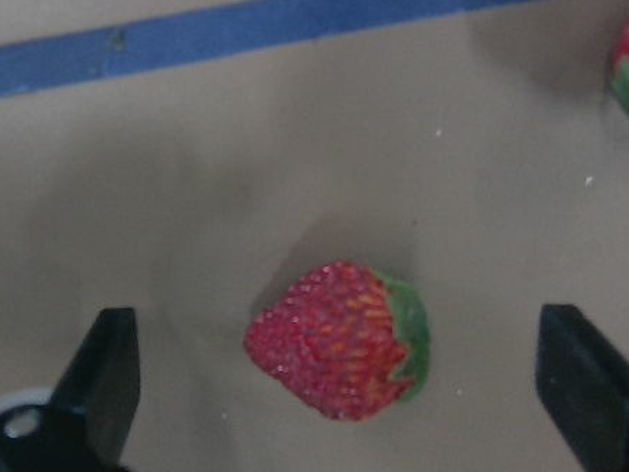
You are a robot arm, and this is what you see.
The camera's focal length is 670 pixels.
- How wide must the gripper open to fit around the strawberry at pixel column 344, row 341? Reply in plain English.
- The strawberry at pixel column 344, row 341 measures 1.2 inches across.
